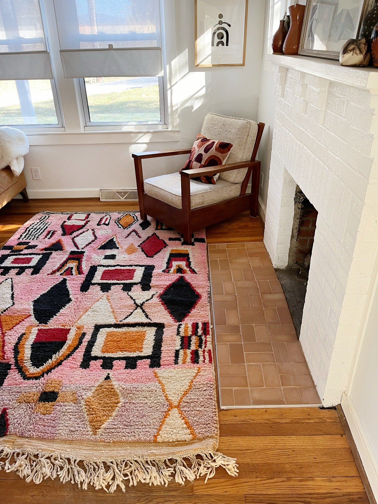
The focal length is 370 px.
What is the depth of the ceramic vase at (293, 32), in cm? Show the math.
Edges: (297, 4), (289, 54)
Actual size ≈ 27.4 cm
Size in pixels = √((297 − 289)² + (54 − 4)²) = 51 px
Depth = focal length × actual size / size in pixels = 370 × 27.4 / 51 = 198.8 cm
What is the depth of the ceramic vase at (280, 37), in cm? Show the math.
Edges: (282, 19), (276, 54)
Actual size ≈ 20.4 cm
Size in pixels = √((282 − 276)² + (54 − 19)²) = 36 px
Depth = focal length × actual size / size in pixels = 370 × 20.4 / 36 = 209.7 cm
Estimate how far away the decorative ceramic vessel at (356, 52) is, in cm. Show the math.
Edges: (339, 52), (370, 52)
Actual size ≈ 10.2 cm
Size in pixels = 370 − 339 = 31 px
Depth = focal length × actual size / size in pixels = 370 × 10.2 / 31 = 121.7 cm
